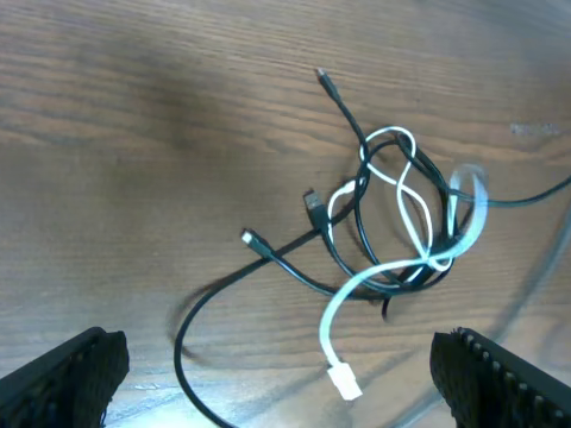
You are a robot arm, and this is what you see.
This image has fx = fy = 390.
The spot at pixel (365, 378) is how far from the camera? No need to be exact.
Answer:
13 in
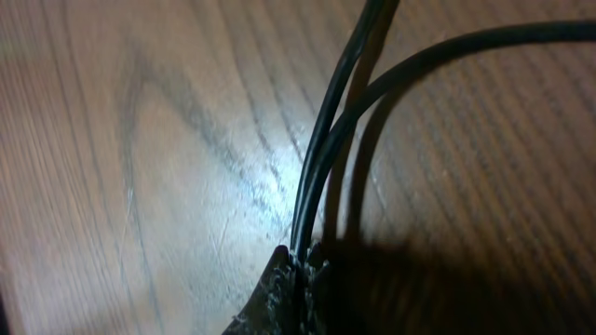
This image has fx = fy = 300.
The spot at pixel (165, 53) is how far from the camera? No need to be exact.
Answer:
5 in
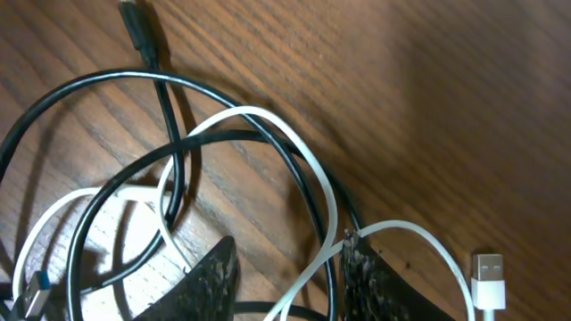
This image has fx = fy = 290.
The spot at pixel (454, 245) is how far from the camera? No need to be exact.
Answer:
6 in
